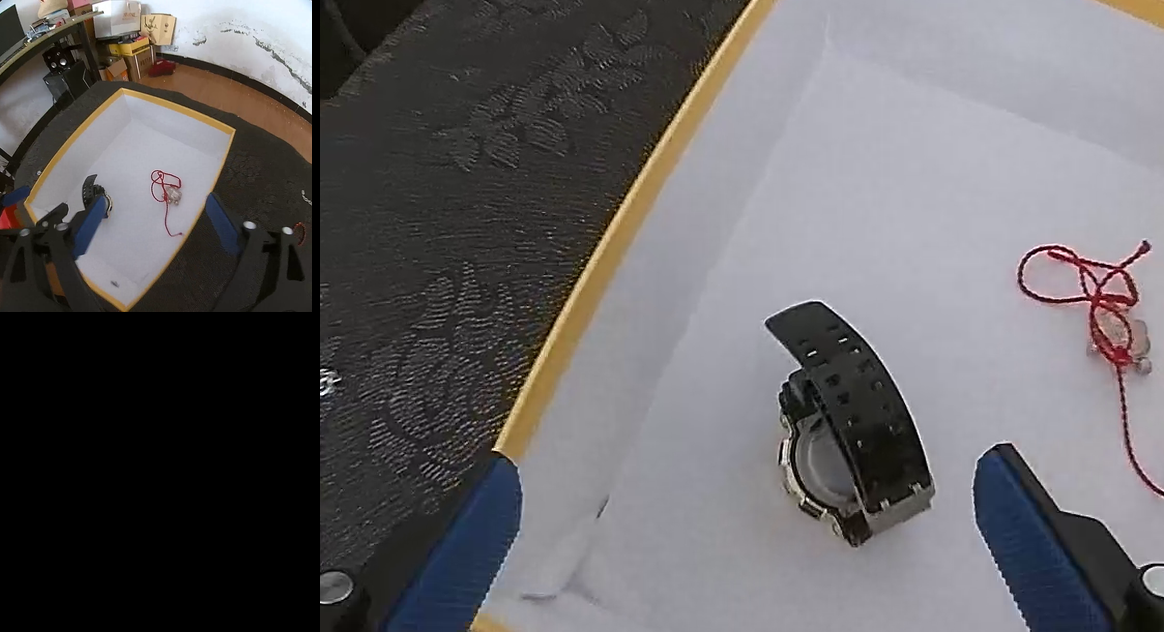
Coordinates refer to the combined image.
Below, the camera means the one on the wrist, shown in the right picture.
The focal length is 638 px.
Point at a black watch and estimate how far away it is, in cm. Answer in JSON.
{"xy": [848, 431], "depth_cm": 18.0}
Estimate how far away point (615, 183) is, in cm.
30.1
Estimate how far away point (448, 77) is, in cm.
34.1
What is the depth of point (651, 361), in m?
0.228
